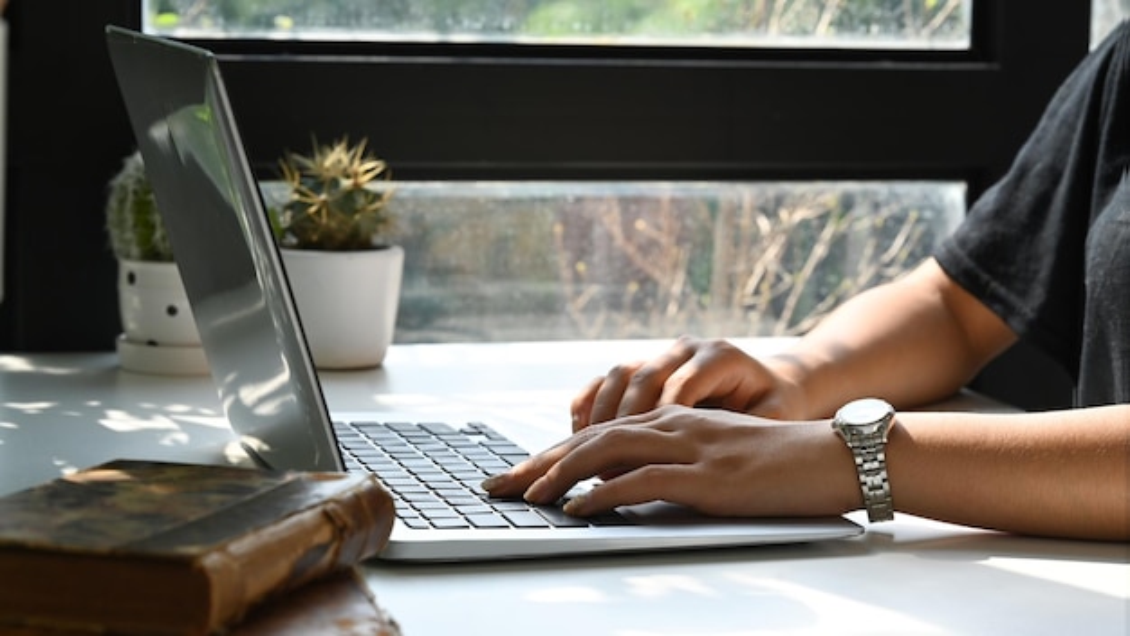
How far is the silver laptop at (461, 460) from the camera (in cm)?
116.2
